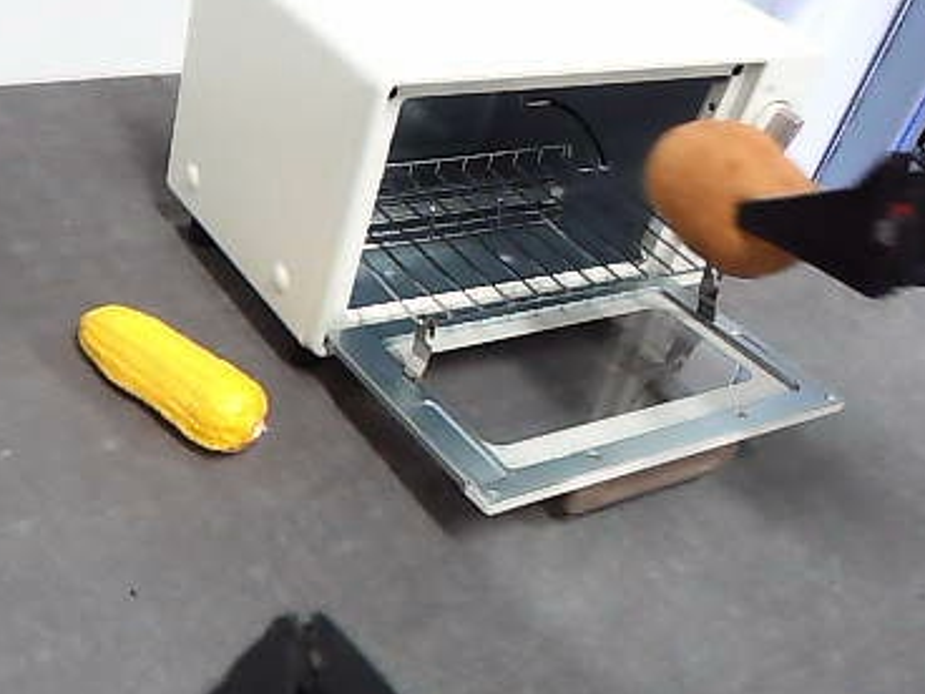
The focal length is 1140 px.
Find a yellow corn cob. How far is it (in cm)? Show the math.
Position in the image: (199, 393)
Edge pixels: (152, 404), (192, 343)
Size in pixels = √((192 - 152)² + (404 - 343)²) = 73 px
True size ≈ 4.0 cm
Distance from the camera = focal length · true size / size in pixels = 1140 · 4.0 / 73 = 62.5 cm
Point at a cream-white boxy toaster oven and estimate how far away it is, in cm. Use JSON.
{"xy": [418, 124], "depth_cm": 80.5}
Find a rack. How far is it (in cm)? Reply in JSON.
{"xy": [509, 230], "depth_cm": 83.9}
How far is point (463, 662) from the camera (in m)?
0.547
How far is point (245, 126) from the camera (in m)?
0.682
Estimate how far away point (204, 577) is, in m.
0.555
